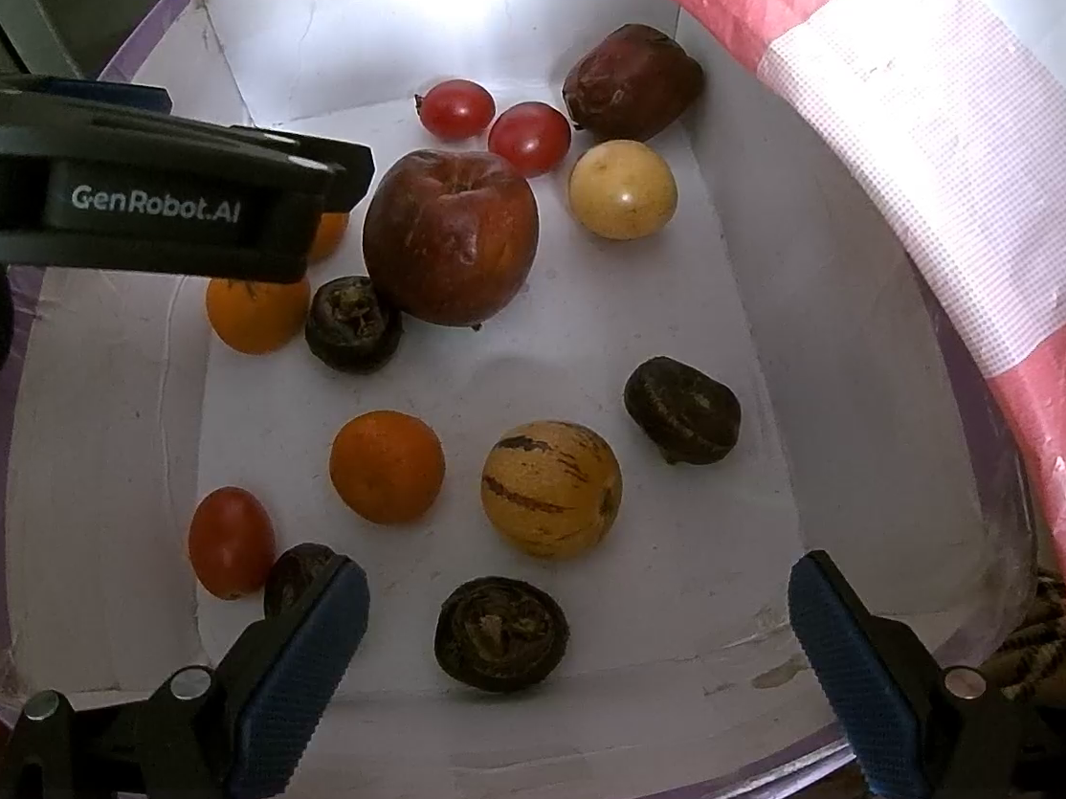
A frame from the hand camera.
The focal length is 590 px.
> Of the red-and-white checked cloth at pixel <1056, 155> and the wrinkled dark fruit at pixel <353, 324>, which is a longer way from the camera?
The wrinkled dark fruit is the more distant one.
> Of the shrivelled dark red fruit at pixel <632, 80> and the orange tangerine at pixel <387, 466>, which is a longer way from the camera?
The shrivelled dark red fruit is the more distant one.
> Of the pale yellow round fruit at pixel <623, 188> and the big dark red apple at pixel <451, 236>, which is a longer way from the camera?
The pale yellow round fruit is the more distant one.
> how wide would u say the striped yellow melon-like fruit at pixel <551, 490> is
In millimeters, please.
About 43 millimeters across.
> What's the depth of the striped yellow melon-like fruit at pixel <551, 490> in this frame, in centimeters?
Estimated at 17.1 centimeters.
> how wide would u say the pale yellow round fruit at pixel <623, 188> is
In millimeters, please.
The pale yellow round fruit at pixel <623, 188>: about 44 millimeters.
